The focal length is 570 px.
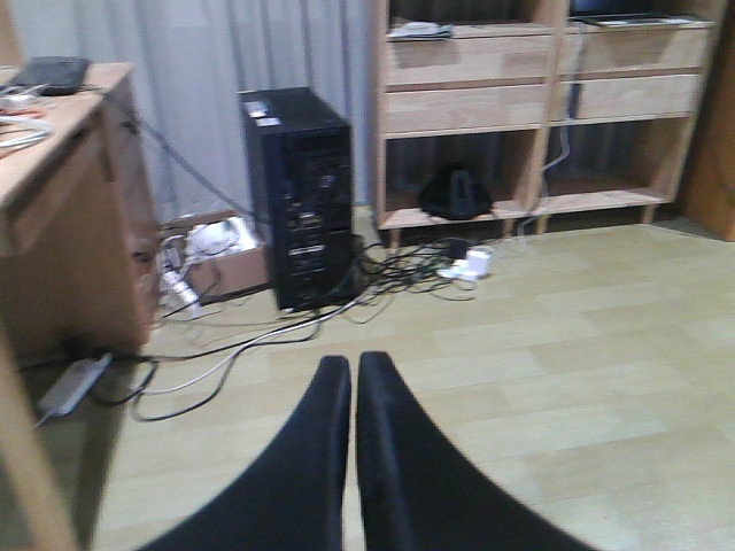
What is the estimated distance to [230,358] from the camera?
5.268ft

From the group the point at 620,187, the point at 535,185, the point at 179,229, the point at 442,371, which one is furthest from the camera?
the point at 620,187

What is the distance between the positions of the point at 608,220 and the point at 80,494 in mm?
2081

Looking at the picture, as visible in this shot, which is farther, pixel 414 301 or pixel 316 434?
pixel 414 301

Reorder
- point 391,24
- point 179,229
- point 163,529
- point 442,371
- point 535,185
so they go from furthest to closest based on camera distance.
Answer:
1. point 535,185
2. point 179,229
3. point 391,24
4. point 442,371
5. point 163,529

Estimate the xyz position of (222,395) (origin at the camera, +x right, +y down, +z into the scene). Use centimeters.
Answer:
(-34.5, 37.2, 147.4)

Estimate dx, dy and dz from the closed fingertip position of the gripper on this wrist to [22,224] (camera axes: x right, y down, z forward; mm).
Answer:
(-523, -73, 778)

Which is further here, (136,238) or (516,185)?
(516,185)

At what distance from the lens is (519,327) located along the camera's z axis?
1.711 metres

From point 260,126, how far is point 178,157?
73.1cm

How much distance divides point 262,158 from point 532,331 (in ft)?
3.066

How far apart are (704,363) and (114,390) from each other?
1.576 metres

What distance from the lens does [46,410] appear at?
141.8cm

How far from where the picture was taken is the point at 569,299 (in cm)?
185.1

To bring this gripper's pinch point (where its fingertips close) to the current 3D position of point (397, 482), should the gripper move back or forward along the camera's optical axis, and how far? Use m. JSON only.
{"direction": "back", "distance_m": 0.048}

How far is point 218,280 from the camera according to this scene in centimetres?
182.2

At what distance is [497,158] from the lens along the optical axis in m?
2.375

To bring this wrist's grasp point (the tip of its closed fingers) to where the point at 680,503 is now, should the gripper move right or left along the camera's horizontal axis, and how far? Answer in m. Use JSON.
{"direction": "right", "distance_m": 0.658}

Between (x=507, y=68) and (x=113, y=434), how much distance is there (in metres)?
1.584

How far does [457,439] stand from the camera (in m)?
1.328

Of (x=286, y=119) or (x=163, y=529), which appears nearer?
(x=163, y=529)

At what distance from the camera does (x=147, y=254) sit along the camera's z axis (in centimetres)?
172.1

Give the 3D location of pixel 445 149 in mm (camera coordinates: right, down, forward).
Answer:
(368, -420, 2345)

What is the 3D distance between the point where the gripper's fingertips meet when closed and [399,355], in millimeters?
1516

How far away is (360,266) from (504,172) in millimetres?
766

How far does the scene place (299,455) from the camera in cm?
7.9

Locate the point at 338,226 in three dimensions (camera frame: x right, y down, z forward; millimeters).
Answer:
(-53, -75, 1711)
